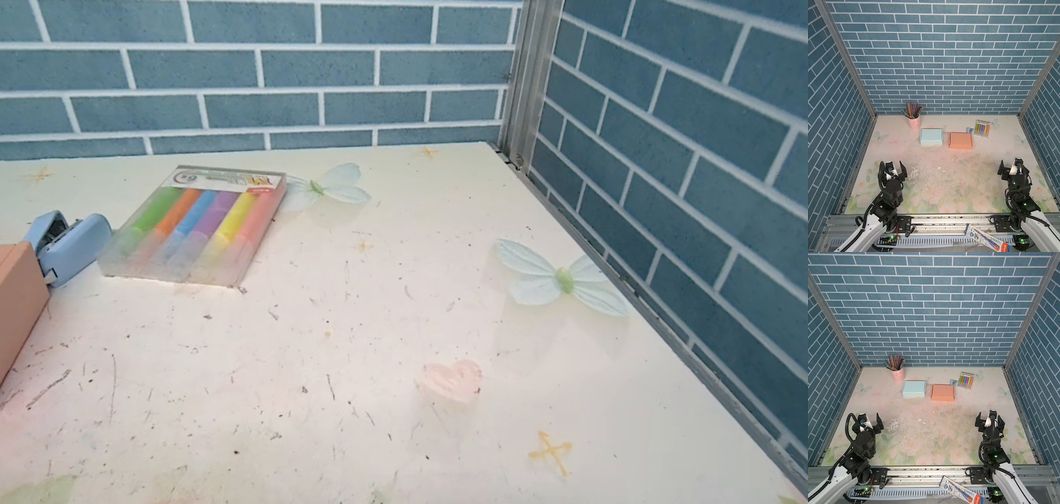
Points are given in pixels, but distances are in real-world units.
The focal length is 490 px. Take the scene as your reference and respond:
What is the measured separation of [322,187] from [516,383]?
27.4 cm

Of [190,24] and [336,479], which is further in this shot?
[190,24]

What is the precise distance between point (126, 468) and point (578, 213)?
473 millimetres

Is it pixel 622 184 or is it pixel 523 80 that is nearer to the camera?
pixel 622 184

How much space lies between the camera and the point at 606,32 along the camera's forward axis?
0.484 metres

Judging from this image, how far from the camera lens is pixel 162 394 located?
273 mm

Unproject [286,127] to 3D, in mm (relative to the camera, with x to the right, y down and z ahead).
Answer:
(-134, -131, 578)

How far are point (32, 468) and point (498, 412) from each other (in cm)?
24.1

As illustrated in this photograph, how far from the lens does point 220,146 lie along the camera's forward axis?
572mm

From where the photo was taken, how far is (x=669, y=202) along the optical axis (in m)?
0.414

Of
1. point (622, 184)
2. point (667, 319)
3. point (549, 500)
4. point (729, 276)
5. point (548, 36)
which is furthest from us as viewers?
point (548, 36)

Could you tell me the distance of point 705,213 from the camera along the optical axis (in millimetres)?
379

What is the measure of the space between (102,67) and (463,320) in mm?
434

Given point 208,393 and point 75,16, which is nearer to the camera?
point 208,393

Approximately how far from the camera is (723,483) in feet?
0.817

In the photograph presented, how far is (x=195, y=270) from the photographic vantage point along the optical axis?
34.8 centimetres

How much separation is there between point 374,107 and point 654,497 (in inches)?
18.63

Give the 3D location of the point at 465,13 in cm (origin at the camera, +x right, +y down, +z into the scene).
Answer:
(6.9, -24.5, 56.5)

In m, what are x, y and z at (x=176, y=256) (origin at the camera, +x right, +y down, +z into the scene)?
(-0.163, 0.005, 0.353)

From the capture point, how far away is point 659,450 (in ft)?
0.865

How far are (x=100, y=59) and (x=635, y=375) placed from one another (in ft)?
1.787

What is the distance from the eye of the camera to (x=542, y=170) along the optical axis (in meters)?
0.615

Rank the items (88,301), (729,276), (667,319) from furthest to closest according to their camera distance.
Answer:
(667,319)
(729,276)
(88,301)
